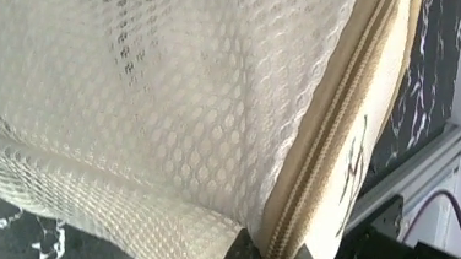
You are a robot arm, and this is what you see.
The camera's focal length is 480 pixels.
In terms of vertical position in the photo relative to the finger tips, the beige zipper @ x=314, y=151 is further up.
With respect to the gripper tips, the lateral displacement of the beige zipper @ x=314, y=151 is 9 millimeters right.
